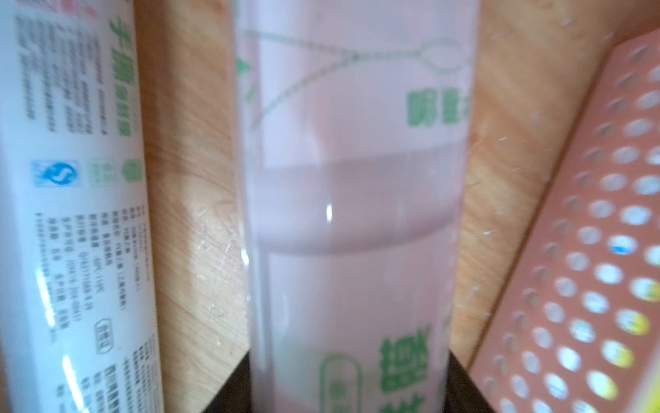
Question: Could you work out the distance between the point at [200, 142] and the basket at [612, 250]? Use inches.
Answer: 8.6

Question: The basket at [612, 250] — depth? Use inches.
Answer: 4.8

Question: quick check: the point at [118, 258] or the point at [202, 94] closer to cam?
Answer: point at [118, 258]

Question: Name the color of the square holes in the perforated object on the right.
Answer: The holes in the perforated object on the right are rounded, not square, and they look mostly whitish.

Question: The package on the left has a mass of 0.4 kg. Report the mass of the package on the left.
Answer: The package on the left has a mass of 0.4 kg.

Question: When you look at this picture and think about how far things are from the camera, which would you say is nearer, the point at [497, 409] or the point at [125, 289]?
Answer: point at [125, 289]

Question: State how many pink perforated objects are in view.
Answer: There is one pink perforated object in view.

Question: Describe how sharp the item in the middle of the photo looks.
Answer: The item in the middle looks blurry and out of focus.

